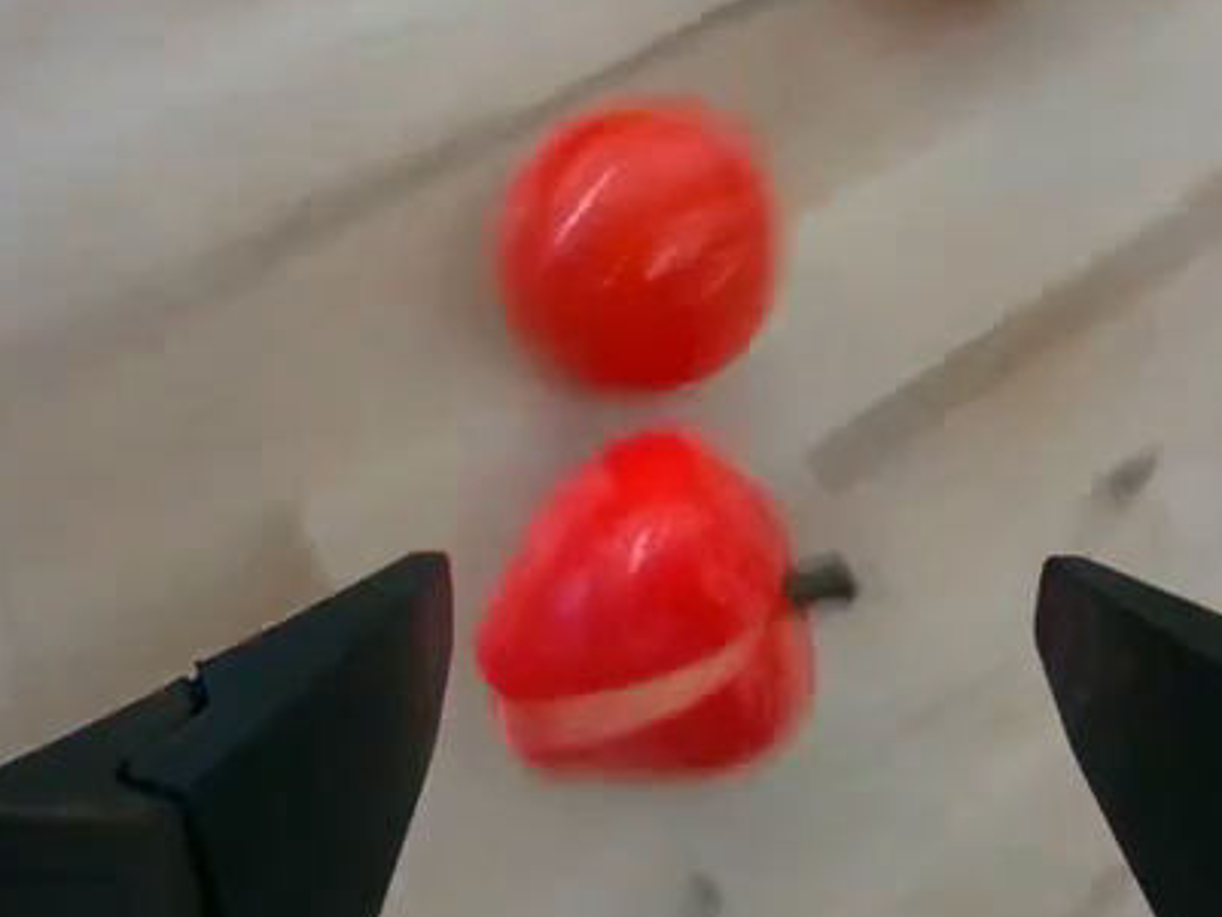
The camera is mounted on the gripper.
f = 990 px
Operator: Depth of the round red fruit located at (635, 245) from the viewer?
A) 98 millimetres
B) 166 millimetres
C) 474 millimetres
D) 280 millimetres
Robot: B)
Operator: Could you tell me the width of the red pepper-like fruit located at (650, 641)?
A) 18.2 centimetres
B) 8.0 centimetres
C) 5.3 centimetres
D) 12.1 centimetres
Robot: C)
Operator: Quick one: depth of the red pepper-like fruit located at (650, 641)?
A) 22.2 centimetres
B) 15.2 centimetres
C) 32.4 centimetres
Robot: B)
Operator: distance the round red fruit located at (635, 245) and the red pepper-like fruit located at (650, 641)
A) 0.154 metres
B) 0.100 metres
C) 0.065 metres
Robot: C)
